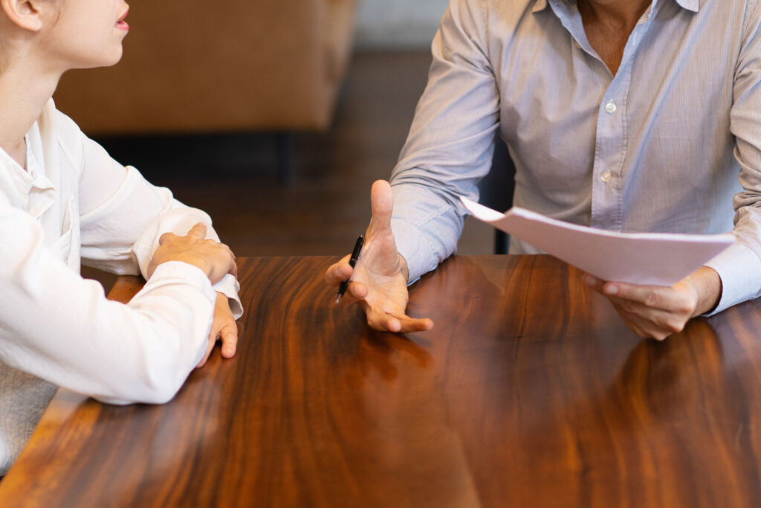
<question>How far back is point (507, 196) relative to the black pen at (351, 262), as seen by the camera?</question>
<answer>0.64 m.</answer>
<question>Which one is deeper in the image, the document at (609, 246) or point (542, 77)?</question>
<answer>Point (542, 77).</answer>
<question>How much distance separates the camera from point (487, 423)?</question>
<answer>1.22 m.</answer>
